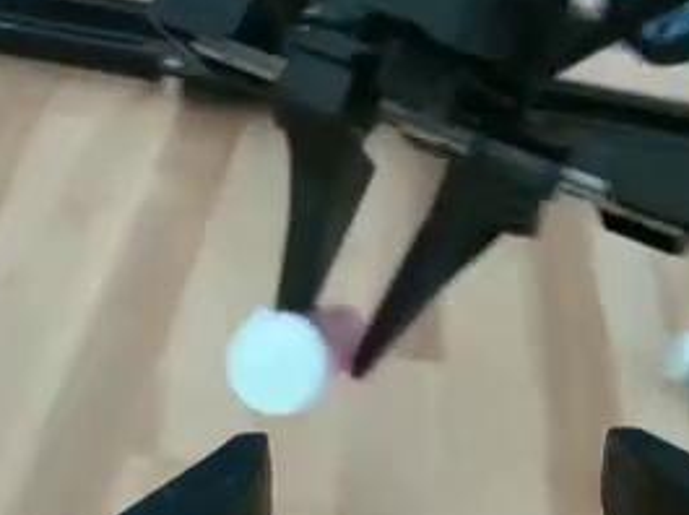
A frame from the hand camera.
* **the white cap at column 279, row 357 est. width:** 0.027 metres
